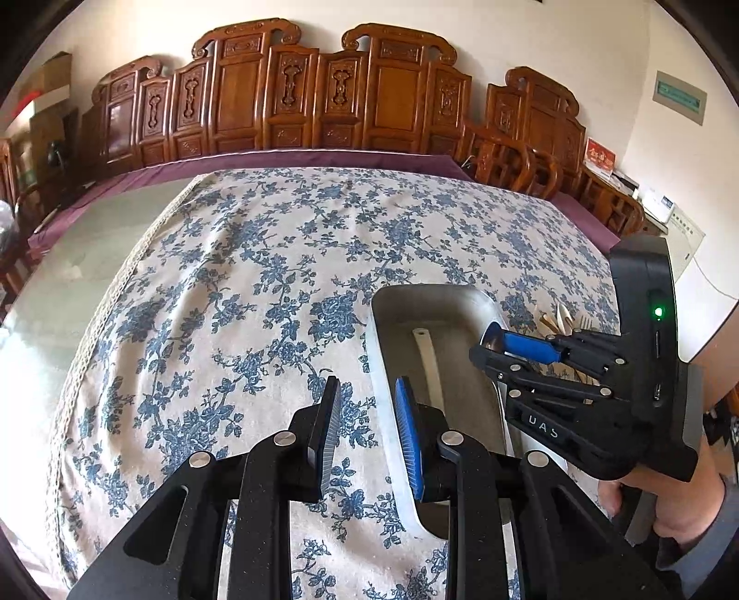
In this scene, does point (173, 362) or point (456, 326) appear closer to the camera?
point (173, 362)

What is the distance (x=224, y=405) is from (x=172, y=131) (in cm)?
141.5

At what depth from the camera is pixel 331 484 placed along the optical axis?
0.596 ft

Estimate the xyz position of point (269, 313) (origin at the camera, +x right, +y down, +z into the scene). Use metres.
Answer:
(-0.104, -0.001, 0.285)

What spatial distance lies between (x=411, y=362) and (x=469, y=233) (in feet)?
0.978

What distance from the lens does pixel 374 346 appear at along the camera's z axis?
0.703ft

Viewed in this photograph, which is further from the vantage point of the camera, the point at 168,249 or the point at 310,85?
the point at 310,85

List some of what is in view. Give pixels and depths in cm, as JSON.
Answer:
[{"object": "tray", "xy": [383, 369], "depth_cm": 19.7}, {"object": "steel spoon", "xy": [490, 339], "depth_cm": 20.9}, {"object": "flowered tablecloth", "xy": [259, 277], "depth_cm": 32.0}]

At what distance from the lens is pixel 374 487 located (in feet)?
0.603

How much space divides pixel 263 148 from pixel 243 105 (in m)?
0.240

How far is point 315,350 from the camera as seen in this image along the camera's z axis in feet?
0.861

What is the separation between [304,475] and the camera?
6.8 cm

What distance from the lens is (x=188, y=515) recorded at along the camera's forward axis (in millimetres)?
44

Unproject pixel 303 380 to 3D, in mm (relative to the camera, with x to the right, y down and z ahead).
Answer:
(-57, 58, 239)

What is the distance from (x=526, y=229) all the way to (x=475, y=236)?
16.8 cm

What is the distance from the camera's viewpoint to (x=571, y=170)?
3.888 ft

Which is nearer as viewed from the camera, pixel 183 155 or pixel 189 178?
pixel 189 178

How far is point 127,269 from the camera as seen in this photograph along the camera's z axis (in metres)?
0.302
